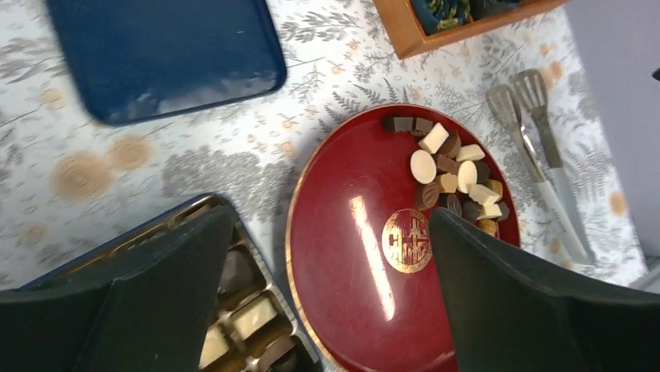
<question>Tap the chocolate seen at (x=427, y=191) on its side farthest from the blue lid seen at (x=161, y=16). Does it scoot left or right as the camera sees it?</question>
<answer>left</answer>
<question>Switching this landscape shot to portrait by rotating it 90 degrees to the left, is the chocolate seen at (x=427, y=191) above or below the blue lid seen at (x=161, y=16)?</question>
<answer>above</answer>
